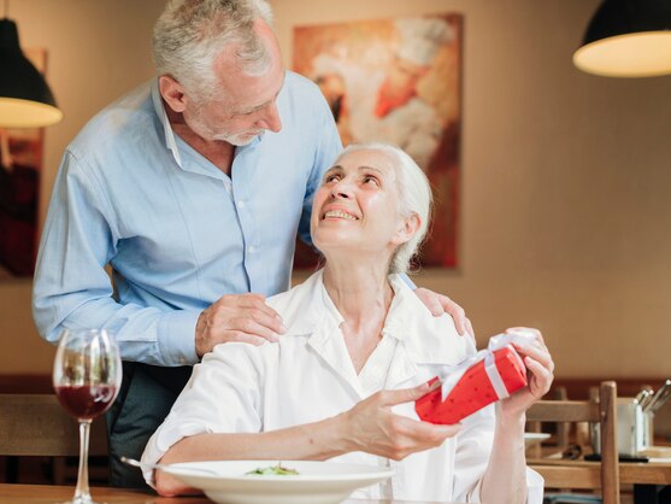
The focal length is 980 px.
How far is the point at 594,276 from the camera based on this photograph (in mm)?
6158

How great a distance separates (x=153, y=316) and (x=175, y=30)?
633 mm

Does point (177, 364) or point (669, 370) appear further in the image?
point (669, 370)

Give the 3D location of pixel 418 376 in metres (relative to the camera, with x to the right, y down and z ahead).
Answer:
(0.17, 0.26, 2.05)

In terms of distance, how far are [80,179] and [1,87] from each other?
3000mm

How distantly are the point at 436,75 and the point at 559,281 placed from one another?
1569 mm

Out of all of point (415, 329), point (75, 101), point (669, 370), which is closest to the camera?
point (415, 329)

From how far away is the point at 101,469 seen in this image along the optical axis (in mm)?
6620

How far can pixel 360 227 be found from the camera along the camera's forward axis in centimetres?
220

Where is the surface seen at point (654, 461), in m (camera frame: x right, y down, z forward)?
(1.13, 0.74, 3.46)

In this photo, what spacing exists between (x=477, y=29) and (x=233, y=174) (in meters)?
4.51

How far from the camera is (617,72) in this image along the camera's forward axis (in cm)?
460

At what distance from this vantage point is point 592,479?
3.22 m

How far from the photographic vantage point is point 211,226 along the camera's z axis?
2.29 m

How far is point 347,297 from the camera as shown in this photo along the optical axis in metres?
2.21

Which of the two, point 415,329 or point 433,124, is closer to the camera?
point 415,329

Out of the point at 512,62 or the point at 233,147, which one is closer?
the point at 233,147

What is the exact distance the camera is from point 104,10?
23.6ft

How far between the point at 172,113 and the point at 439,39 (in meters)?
4.45

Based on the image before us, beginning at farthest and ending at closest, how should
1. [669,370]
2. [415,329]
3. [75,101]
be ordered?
[75,101] → [669,370] → [415,329]

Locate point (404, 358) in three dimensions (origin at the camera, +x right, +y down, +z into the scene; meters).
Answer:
(0.14, 0.23, 2.07)

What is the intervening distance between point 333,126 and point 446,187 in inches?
151

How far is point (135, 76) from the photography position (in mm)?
7058
